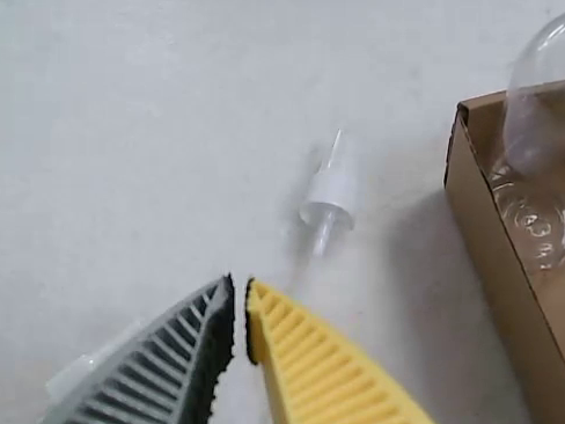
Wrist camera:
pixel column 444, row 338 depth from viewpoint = 20 centimetres.
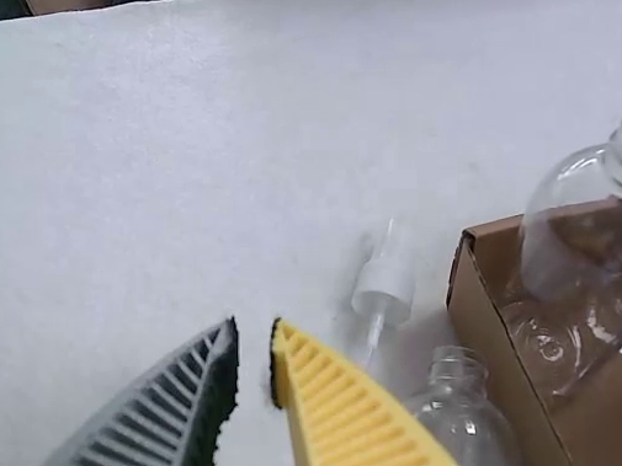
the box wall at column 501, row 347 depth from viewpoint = 18 centimetres.
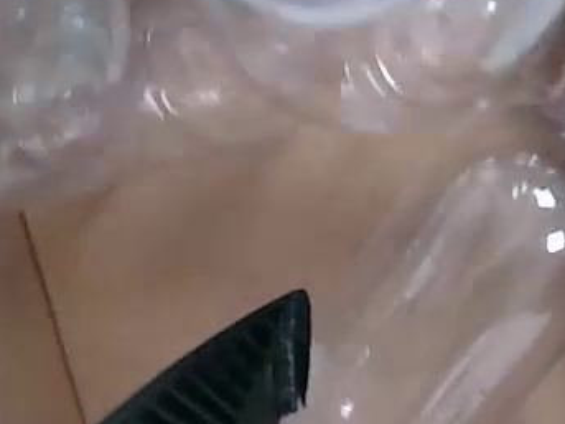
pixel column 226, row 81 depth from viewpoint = 18 centimetres.
